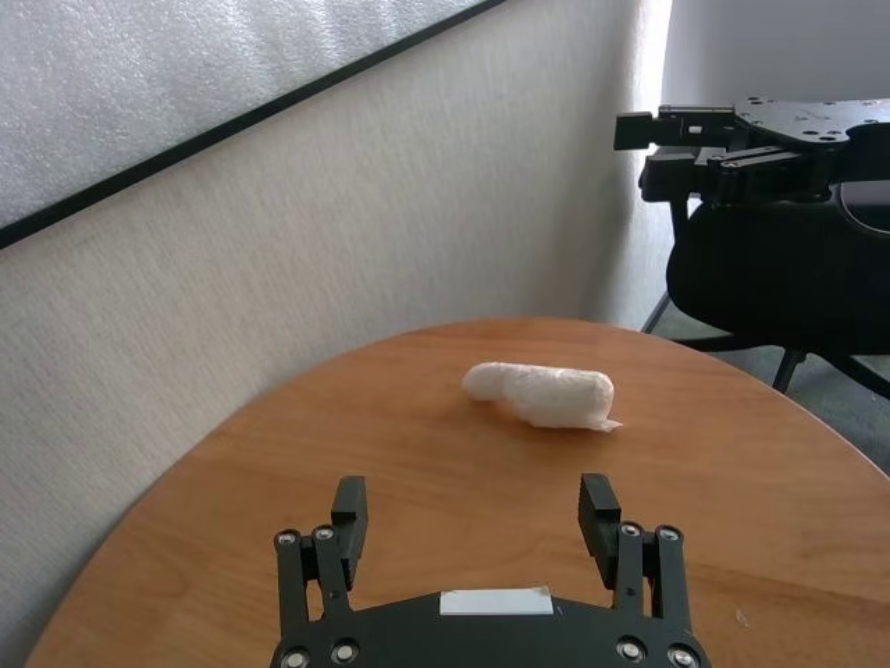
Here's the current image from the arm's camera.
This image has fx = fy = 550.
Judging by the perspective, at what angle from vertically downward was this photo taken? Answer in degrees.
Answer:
54
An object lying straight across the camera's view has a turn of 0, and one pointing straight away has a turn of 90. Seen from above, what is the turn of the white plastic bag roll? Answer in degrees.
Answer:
22
